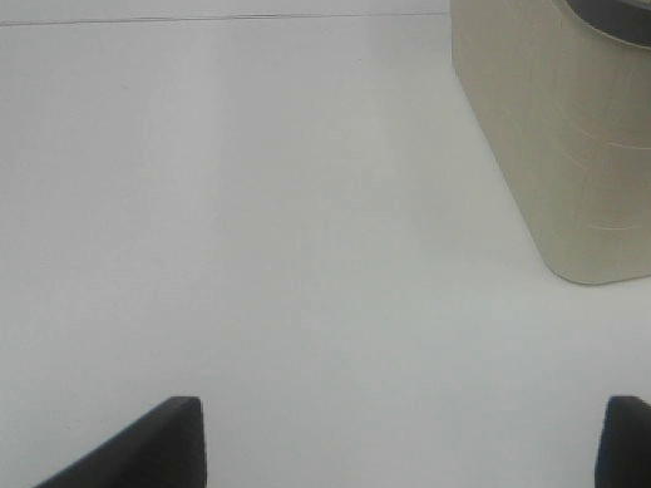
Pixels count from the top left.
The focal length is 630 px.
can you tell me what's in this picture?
a mostly bare white surface with part of a beige container in view and the dark tips of a gripper at the edge.
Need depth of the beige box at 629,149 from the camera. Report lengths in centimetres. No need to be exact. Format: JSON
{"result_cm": 34}
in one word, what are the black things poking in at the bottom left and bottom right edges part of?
gripper
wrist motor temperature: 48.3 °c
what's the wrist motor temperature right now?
the wrist motor is at 48.3 °c.
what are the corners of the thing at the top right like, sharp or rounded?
they're rounded
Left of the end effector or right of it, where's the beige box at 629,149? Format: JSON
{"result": "right"}
